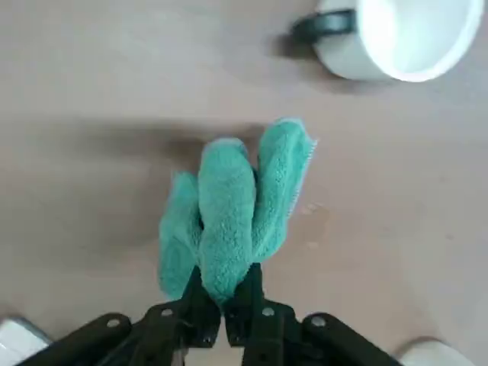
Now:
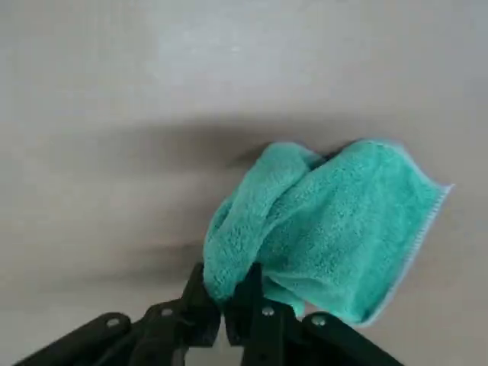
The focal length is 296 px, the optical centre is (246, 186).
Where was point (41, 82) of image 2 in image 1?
[156, 126]
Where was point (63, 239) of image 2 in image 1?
[139, 223]
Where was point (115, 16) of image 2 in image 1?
[211, 99]
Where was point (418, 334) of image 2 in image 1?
[335, 299]
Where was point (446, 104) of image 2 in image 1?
[366, 173]
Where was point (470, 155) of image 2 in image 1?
[374, 200]
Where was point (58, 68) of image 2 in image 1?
[169, 120]
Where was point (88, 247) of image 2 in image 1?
[154, 230]
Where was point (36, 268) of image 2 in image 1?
[113, 241]
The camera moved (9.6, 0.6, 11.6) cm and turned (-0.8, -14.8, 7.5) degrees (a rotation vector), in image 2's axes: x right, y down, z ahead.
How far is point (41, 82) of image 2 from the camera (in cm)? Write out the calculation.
In image 1: (156, 126)
Lens distortion: small
Without the rotation = (156, 126) rotated by (0.8, 14.8, -7.5) degrees = (228, 131)
Shift in x = 228 − 41 = 187 px
Pixels from centre = 228 − 246 = -18 px
Depth = (focal length × move right − pixels from centre × move ahead) ÷ shift = (296 × 9.6 − (-18) × 11.6) ÷ 187 = (2841.6 − (-208.8)) ÷ 187 = 3050.4 ÷ 187 = 16.3 cm
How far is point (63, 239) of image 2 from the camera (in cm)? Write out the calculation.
In image 1: (139, 223)
Lens distortion: small
Without the rotation = (139, 223) rotated by (0.8, 14.8, -7.5) degrees = (225, 225)
Shift in x = 225 − 63 = 162 px
Pixels from centre = 225 − 246 = -21 px
Depth = (focal length × move right − pixels from centre × move ahead) ÷ shift = (296 × 9.6 − (-21) × 11.6) ÷ 162 = (2841.6 − (-243.6)) ÷ 162 = 3085.2 ÷ 162 = 19.0 cm
